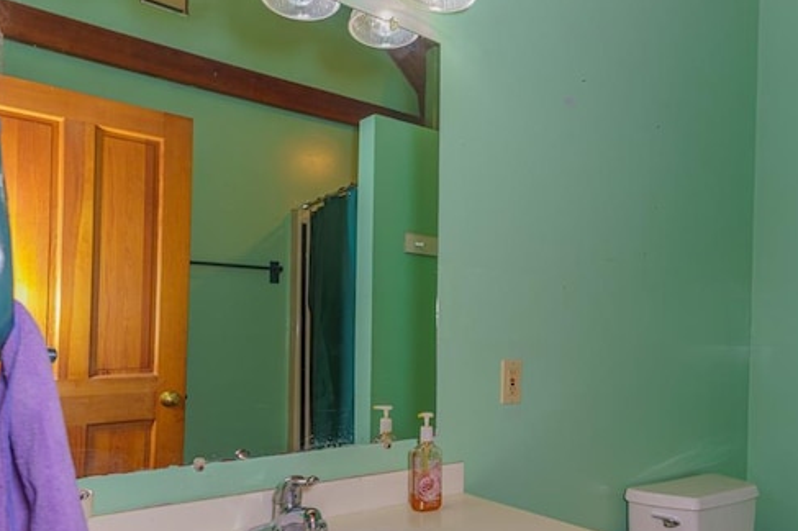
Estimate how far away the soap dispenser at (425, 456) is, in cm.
147.2
